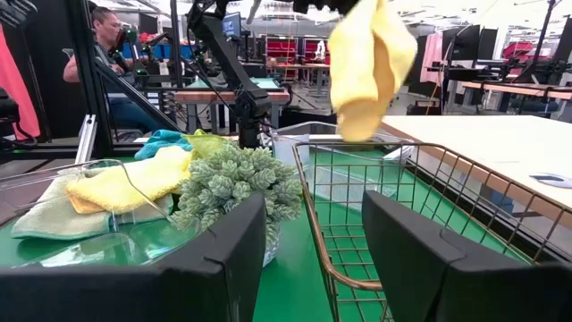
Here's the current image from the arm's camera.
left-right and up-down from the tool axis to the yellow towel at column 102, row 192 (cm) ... left 27.3, down 12.9
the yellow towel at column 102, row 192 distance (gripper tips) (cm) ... 40.7
